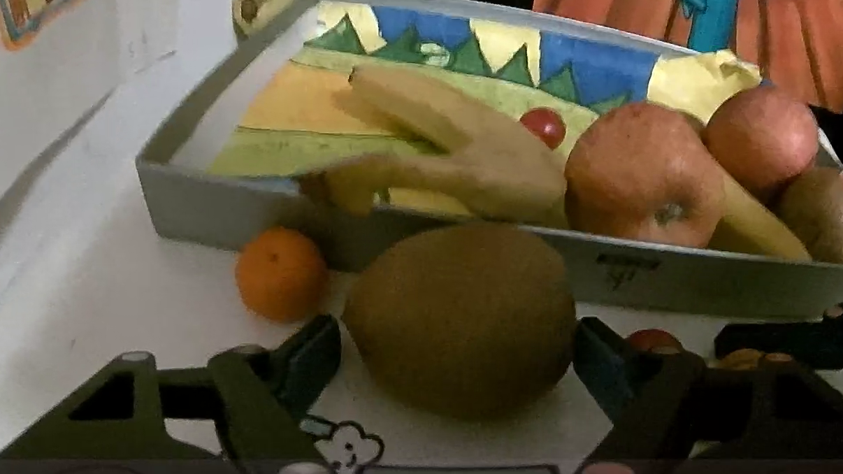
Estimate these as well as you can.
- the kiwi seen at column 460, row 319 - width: 0.060 meters
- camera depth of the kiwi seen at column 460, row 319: 0.127 meters
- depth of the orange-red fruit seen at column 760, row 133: 0.220 meters
